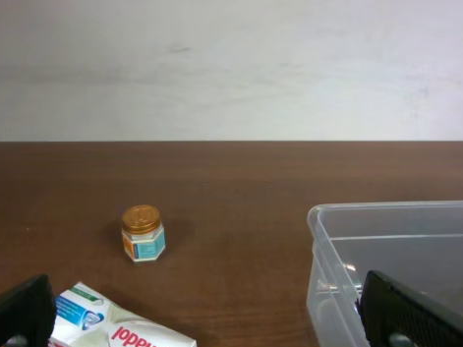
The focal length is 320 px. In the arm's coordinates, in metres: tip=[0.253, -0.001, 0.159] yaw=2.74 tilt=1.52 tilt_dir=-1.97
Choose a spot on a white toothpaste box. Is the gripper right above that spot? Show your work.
White toothpaste box: at (98, 328)
Going straight down, the gripper lands: below the image
Offset right in the image ≈ -0.083 m
Offset up in the image ≈ 0.086 m
Image right, in the arm's axes = (cos(yaw), sin(yaw)) = (cos(2.74), sin(2.74)) = (-0.920, 0.391)
Image up, in the arm's axes = (-sin(yaw), cos(yaw)) = (-0.391, -0.920)
Move = offset right × image right + offset up × image up = -0.083 × (-0.920, 0.391) + 0.086 × (-0.391, -0.920) = (0.043, -0.112) m
Target = tip + move = (0.253, -0.001) + (0.043, -0.112) = (0.296, -0.113) m
Distance to move = √(0.043² + (-0.112)²) = 0.120 m
Lined up (within 0.02 m)? 0.120 ≥ 0.02, so no
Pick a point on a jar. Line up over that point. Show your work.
Jar: at (143, 227)
Going straight down, the gripper lands: below the image
Offset right in the image ≈ -0.068 m
Offset up in the image ≈ 0.192 m
Image right, in the arm's axes = (cos(yaw), sin(yaw)) = (cos(2.74), sin(2.74)) = (-0.920, 0.391)
Image up, in the arm's axes = (-sin(yaw), cos(yaw)) = (-0.391, -0.920)
Move = offset right × image right + offset up × image up = -0.068 × (-0.920, 0.391) + 0.192 × (-0.391, -0.920) = (-0.013, -0.203) m
Target = tip + move = (0.253, -0.001) + (-0.013, -0.203) = (0.240, -0.204) m
Distance to move = √((-0.013)² + (-0.203)²) = 0.203 m
Lined up to begin with (within 0.02 m)? 0.203 ≥ 0.02, so no
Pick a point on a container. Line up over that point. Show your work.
Container: at (446, 245)
Going straight down, the gripper lands: below the image
Offset right in the image ≈ 0.217 m
Offset up in the image ≈ 0.157 m
Image right, in the arm's axes = (cos(yaw), sin(yaw)) = (cos(2.74), sin(2.74)) = (-0.920, 0.391)
Image up, in the arm's axes = (-sin(yaw), cos(yaw)) = (-0.391, -0.920)
Move = offset right × image right + offset up × image up = 0.217 × (-0.920, 0.391) + 0.157 × (-0.391, -0.920) = (-0.261, -0.060) m
Target = tip + move = (0.253, -0.001) + (-0.261, -0.060) = (-0.008, -0.061) m
Distance to move = √((-0.261)² + (-0.060)²) = 0.268 m
Lined up to begin with (within 0.02 m)? 0.268 ≥ 0.02, so no
